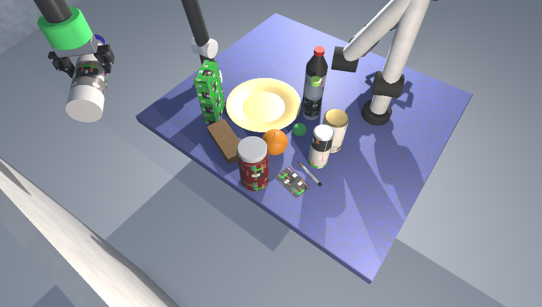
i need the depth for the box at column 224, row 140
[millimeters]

approx. 891 millimeters

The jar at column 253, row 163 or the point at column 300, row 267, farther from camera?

the point at column 300, row 267

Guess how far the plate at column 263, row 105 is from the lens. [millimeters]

approx. 1005 millimeters

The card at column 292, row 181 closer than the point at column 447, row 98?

yes

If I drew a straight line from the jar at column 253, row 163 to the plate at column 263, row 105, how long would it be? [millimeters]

approx. 339 millimeters

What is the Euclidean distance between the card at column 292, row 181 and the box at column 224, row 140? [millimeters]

approx. 229 millimeters

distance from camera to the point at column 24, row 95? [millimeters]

approx. 2220 millimeters

